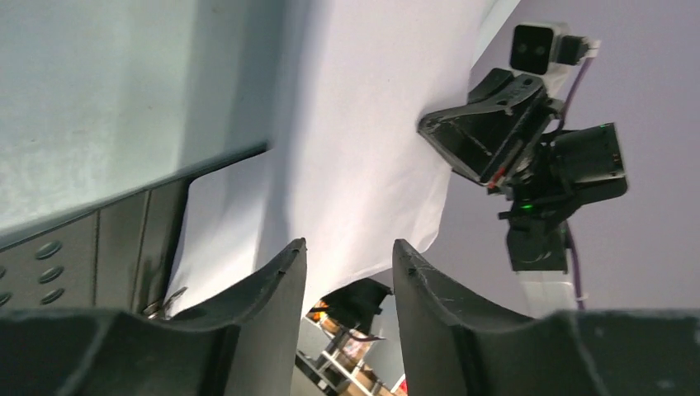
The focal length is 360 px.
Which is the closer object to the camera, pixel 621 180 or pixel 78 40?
pixel 78 40

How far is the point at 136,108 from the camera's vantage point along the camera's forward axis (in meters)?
0.110

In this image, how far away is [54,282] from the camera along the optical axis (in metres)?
0.130

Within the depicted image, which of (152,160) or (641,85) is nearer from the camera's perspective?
(152,160)

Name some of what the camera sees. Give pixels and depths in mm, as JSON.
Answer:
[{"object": "sheet", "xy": [364, 124], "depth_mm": 228}]

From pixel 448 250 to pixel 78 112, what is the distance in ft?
2.700

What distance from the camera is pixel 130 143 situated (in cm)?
11.7

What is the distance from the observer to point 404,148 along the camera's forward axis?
0.915 ft

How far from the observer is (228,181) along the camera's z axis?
0.182 meters

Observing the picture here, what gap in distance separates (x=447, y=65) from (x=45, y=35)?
23.9 cm

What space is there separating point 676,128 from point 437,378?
28.02 inches

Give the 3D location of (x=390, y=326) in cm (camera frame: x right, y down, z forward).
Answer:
(6.1, 20.8, 57.6)

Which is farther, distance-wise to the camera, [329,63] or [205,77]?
[329,63]

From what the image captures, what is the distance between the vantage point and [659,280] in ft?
2.102

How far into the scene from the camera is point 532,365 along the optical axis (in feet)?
0.122

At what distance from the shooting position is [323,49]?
16.7 cm

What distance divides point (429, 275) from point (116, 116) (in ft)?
0.339

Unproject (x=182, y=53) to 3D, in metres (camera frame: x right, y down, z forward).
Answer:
(-0.053, -0.045, 0.110)
